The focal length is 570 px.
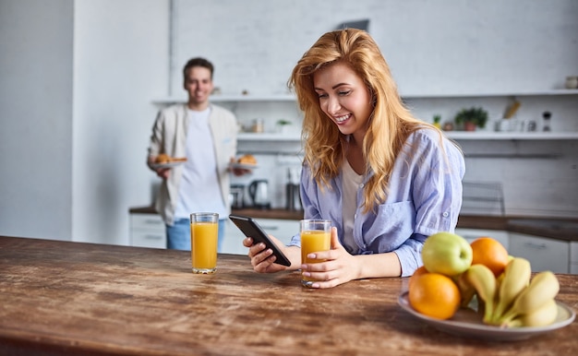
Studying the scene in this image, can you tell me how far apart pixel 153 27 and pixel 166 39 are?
0.82 feet

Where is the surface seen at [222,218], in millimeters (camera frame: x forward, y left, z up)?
(3875, 450, -274)

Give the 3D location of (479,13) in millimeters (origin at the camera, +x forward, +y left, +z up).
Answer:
(4355, -1462, 1264)

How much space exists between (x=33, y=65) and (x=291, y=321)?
340cm

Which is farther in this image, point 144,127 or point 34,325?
point 144,127

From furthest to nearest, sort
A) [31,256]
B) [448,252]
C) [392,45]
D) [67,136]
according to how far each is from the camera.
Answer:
[392,45]
[67,136]
[31,256]
[448,252]

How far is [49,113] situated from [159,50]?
1.34 metres

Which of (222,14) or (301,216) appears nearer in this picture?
(301,216)

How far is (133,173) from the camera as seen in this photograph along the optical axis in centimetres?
452

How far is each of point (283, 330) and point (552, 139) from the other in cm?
380

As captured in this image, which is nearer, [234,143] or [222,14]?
[234,143]

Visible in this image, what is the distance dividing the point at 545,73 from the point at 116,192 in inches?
131

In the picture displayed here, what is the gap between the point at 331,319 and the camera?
118 cm

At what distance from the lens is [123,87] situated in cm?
435

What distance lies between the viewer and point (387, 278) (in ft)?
5.24

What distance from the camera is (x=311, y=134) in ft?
6.50

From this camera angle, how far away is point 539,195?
4312mm

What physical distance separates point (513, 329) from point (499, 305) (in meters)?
0.06

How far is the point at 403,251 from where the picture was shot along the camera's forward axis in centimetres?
164

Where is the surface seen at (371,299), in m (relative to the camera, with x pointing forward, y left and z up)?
(1.35, -0.20, -0.29)

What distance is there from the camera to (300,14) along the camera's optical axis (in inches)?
186

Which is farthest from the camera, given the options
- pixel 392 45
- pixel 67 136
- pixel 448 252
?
pixel 392 45

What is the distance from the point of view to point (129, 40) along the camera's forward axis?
4.40 metres
